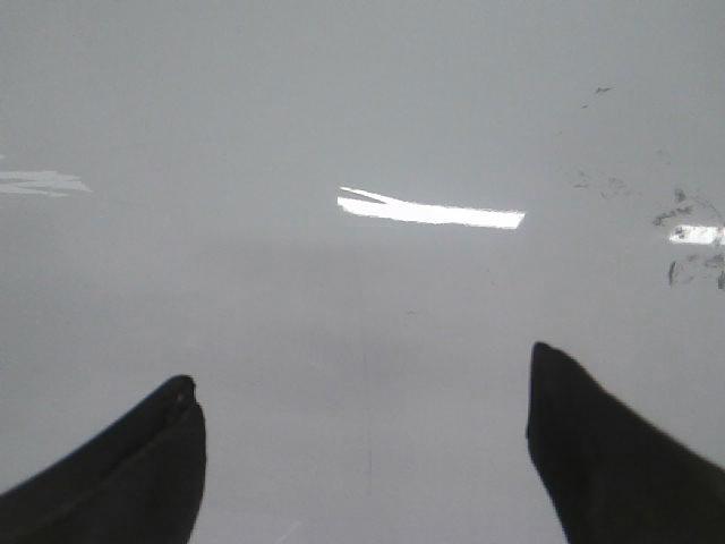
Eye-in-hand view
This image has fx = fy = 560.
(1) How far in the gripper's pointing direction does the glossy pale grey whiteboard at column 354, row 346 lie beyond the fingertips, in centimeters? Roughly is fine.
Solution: 21 centimeters.
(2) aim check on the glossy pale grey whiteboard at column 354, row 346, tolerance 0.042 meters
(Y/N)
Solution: N.
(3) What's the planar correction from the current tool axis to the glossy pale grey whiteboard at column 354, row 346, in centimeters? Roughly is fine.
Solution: 1 centimeter to the left, then 10 centimeters down.
